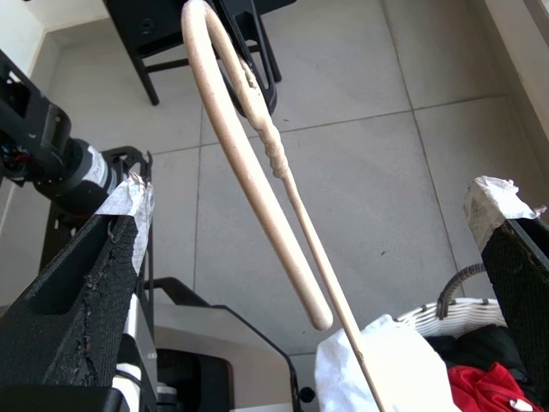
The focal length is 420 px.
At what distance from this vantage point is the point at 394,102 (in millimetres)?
1172

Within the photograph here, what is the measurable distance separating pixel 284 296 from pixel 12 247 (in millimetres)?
838

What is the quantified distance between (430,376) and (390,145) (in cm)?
71.9

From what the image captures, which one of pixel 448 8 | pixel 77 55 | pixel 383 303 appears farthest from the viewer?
pixel 77 55

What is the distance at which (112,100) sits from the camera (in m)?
1.436

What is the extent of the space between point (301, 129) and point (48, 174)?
80.6 centimetres

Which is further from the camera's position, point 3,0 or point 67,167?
point 3,0

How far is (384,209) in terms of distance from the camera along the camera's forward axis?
1022mm

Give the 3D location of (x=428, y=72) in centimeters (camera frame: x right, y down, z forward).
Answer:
(44.6, -38.5, 119.5)

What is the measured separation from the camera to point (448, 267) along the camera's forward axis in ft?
3.032

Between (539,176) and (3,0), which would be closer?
(539,176)

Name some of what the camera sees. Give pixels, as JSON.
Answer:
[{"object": "hanger", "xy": [237, 143]}]

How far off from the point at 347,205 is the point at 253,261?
27.3cm

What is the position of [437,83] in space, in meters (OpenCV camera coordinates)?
(0.460, -0.346, 1.170)

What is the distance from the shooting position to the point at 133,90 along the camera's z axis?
1.439 meters

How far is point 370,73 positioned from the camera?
124.6 centimetres

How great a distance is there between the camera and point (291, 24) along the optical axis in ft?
4.695

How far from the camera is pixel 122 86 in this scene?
1465 millimetres
